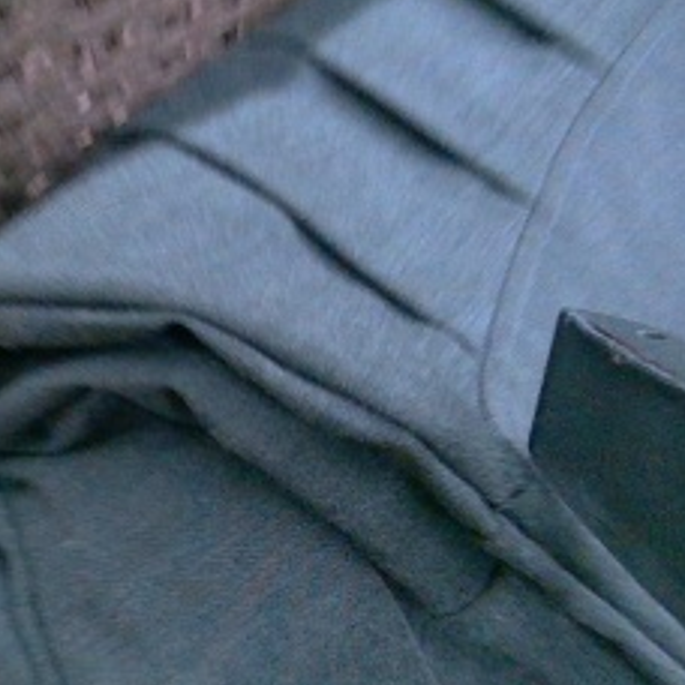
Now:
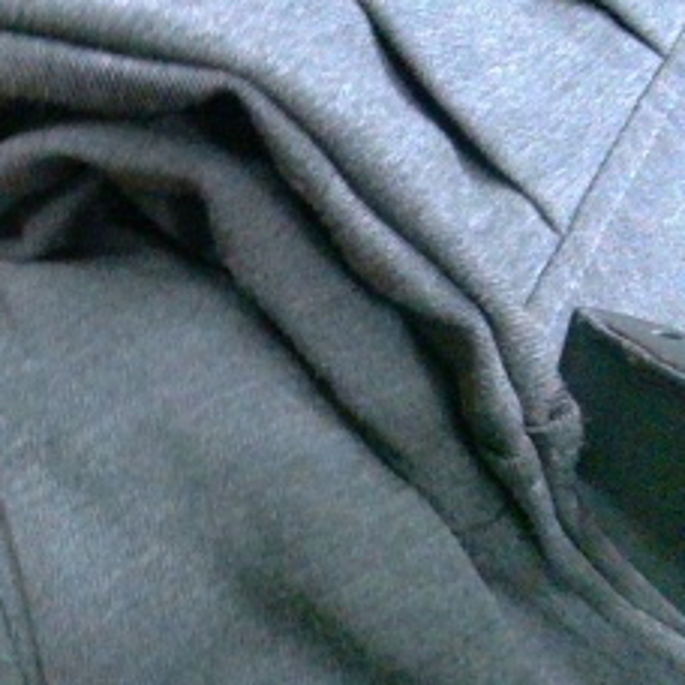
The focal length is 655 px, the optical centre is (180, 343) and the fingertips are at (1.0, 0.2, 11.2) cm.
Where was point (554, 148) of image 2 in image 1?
[460, 291]
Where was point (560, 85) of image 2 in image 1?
[454, 241]
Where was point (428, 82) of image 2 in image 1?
[348, 258]
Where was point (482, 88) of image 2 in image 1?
[393, 254]
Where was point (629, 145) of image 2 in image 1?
[516, 281]
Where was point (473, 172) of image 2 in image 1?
[398, 320]
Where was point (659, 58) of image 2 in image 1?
[528, 207]
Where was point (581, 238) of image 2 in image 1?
[496, 359]
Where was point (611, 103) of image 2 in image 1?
[496, 249]
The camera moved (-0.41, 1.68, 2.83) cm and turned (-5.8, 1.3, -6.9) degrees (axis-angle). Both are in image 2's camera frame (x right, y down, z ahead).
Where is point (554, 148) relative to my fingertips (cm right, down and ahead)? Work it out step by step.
Same point in image 1: (460, 291)
Lens distortion: small
With the camera's turn undone = (460, 291) rotated by (5.8, -1.3, 6.9) degrees = (454, 258)
Disparity in y = 258 - 148 = 110 px
Pixels from centre = 258 - 343 = -85 px
Depth = (focal length * move down - pixels from centre * move ahead) / disparity = (655 * 1.68 - (-85) * 2.83) / 110 = (1100.4 - (-240.55)) / 110 = 1340.95 / 110 = 12.2 cm
Right of the camera = (x - centre x) * depth / focal length = (554 - 180) * 12.2 / 655 = 7.0 cm
Down from the camera = (y - centre y) * depth / focal length = (148 - 343) * 12.2 / 655 = -3.6 cm
Offset = (right, down, depth) - fingertips = (7.0, -3.6, 12.2) - (1.0, 0.2, 11.2) = (6.0, -3.8, 1.0) cm
Between the fingers? no
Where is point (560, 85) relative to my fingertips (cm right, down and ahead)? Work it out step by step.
Same point in image 1: (454, 241)
Lens distortion: small
With the camera's turn undone = (454, 241) rotated by (5.8, -1.3, 6.9) degrees = (456, 207)
Disparity in y = 207 - 85 = 122 px
Pixels from centre = 207 - 343 = -136 px
Depth = (focal length * move down - pixels from centre * move ahead) / disparity = (655 * 1.68 - (-136) * 2.83) / 122 = (1100.4 - (-384.88)) / 122 = 1485.28 / 122 = 12.2 cm
Right of the camera = (x - centre x) * depth / focal length = (560 - 180) * 12.2 / 655 = 7.1 cm
Down from the camera = (y - centre y) * depth / focal length = (85 - 343) * 12.2 / 655 = -4.8 cm
Offset = (right, down, depth) - fingertips = (7.1, -4.8, 12.2) - (1.0, 0.2, 11.2) = (6.1, -5.0, 1.0) cm
Between the fingers? no
